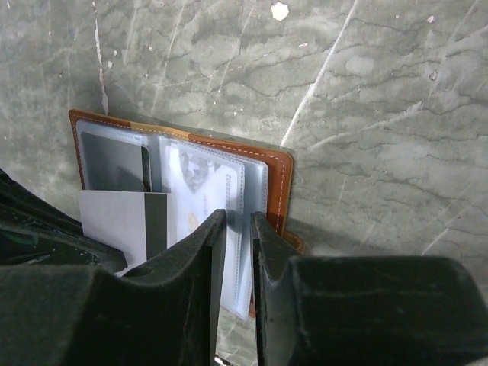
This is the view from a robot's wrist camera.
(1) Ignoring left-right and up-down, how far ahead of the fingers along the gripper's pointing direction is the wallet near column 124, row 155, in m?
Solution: 0.041
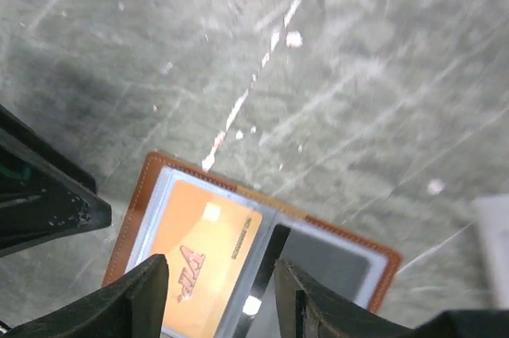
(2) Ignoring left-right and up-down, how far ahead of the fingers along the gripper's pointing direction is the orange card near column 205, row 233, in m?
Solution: 0.051
